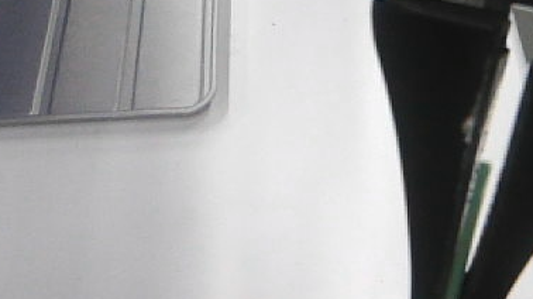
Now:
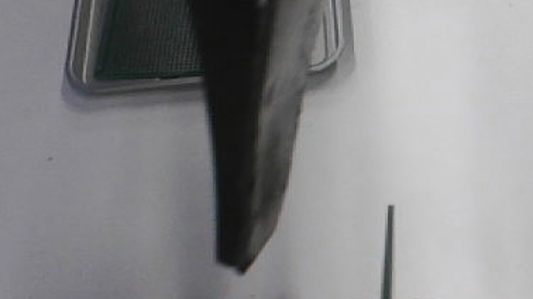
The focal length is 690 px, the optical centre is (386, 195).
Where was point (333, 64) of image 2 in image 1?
[205, 107]
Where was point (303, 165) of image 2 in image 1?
[167, 202]
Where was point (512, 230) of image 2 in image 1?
[361, 271]
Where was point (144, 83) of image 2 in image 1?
[16, 117]
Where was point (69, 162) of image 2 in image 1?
out of view
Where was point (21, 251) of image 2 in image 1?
out of view
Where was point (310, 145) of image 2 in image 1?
[176, 183]
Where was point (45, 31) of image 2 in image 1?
out of view
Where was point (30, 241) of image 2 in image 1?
out of view
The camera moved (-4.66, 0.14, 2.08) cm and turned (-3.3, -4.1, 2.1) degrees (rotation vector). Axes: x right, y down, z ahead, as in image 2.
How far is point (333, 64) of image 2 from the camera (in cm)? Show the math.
In image 1: (205, 107)
Lens distortion: small
With the camera's turn undone = (205, 107) rotated by (3.3, 4.1, -2.1) degrees = (252, 74)
Parallax in x = 252 − 333 = -81 px
Pixels from centre = 252 − 386 = -134 px
Depth = (focal length × move right − pixels from centre × move ahead) ÷ parallax = (690 × (-4.66) − (-134) × 2.08) ÷ (-81) = (-3215.4 − (-278.72)) ÷ (-81) = -2936.68 ÷ (-81) = 36.3 cm
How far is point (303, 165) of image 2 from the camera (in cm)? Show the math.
In image 1: (167, 202)
Lens distortion: small
With the camera's turn undone = (167, 202) rotated by (3.3, 4.1, -2.1) degrees = (220, 169)
Parallax in x = 220 − 303 = -83 px
Pixels from centre = 220 − 386 = -166 px
Depth = (focal length × move right − pixels from centre × move ahead) ÷ parallax = (690 × (-4.66) − (-166) × 2.08) ÷ (-83) = (-3215.4 − (-345.28)) ÷ (-83) = -2870.12 ÷ (-83) = 34.6 cm
